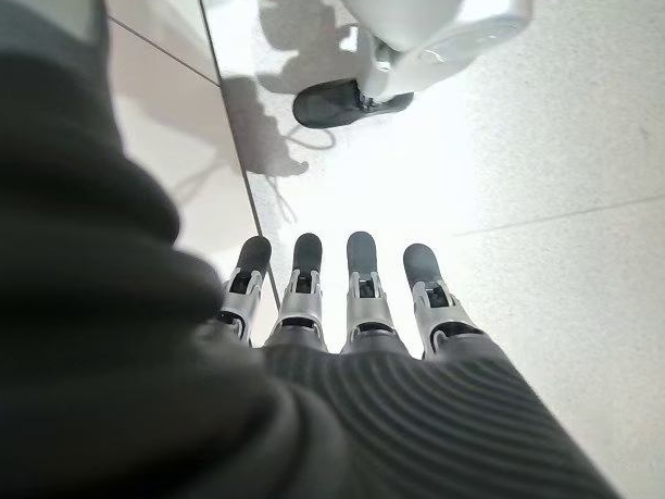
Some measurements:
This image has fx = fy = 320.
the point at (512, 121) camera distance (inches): 18.5
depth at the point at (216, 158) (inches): 13.4
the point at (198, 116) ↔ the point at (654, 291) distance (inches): 27.2
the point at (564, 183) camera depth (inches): 19.3
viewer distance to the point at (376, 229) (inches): 20.0
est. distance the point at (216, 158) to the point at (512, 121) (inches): 16.0
